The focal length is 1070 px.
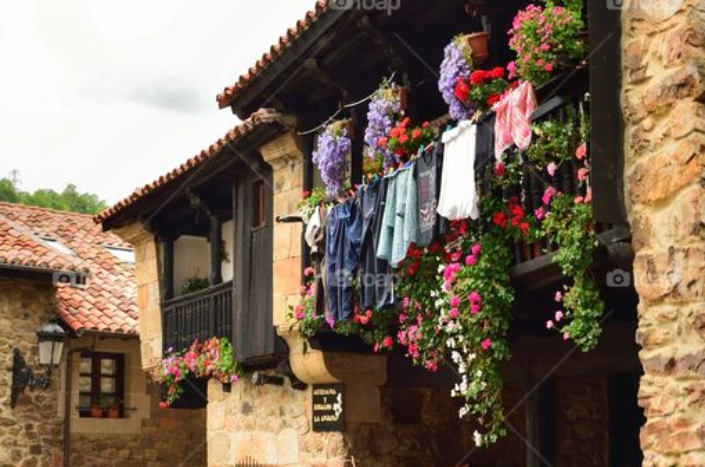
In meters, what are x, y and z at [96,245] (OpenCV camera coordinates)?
(-4.44, 0.22, 18.47)

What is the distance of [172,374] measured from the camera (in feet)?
41.0

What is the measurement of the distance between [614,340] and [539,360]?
0.84m

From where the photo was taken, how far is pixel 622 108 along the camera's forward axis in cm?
581

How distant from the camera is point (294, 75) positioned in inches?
385

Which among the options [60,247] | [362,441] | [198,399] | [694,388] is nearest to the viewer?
[694,388]

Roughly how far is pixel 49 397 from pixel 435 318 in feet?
30.2

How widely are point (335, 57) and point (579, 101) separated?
3545 mm

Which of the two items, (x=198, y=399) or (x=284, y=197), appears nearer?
(x=284, y=197)

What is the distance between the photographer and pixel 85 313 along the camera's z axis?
15443 mm

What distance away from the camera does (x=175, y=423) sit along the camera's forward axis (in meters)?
16.1

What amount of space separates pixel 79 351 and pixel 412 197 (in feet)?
30.3

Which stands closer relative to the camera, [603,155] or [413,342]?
[603,155]

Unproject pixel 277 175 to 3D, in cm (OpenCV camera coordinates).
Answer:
(-75, -58, 1071)

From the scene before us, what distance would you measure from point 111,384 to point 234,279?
5.62 m

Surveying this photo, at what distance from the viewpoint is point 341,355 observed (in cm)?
962

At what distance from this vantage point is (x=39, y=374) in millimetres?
14980

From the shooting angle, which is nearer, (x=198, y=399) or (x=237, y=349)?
(x=237, y=349)

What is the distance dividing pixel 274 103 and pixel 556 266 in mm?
4417

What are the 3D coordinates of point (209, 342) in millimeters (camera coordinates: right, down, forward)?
(-1575, 1208, 11698)

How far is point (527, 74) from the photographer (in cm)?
650

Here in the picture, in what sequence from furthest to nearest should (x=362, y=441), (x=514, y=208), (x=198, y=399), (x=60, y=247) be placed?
(x=60, y=247) > (x=198, y=399) > (x=362, y=441) > (x=514, y=208)

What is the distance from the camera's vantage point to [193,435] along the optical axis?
16.2m
